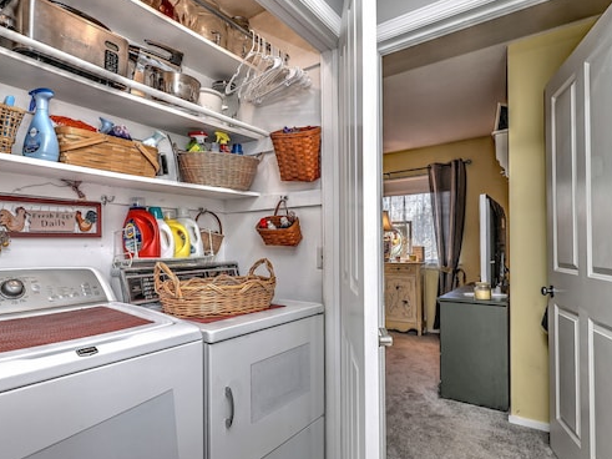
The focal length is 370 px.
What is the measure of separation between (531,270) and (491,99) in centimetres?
186

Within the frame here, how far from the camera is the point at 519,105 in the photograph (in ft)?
8.22

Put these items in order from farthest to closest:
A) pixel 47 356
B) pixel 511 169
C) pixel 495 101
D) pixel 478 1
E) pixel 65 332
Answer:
pixel 495 101, pixel 511 169, pixel 478 1, pixel 65 332, pixel 47 356

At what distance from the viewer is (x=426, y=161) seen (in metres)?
5.17

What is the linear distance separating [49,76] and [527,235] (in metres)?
2.63

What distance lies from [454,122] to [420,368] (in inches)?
103

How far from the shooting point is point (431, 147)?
5.15 metres

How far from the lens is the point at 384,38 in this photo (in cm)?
177

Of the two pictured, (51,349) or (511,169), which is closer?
(51,349)

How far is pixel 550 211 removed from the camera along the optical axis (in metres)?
2.14

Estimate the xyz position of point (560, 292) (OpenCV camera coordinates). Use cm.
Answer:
(129, 33, 199)

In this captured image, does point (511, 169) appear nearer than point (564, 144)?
No

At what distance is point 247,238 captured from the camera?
80.7 inches

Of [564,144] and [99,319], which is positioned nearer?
[99,319]

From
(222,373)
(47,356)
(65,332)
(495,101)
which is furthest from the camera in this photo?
(495,101)

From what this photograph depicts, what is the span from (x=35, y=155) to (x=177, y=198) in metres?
0.74

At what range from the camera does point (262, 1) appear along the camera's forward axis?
1466 mm

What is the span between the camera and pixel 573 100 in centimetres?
183

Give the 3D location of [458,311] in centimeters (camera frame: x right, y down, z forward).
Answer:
(112, 61, 282)

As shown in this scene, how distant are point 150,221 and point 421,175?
425 cm

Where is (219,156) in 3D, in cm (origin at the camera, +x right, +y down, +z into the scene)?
(-40, -34, 171)

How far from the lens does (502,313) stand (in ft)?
8.78

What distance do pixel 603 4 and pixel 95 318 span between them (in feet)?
9.45
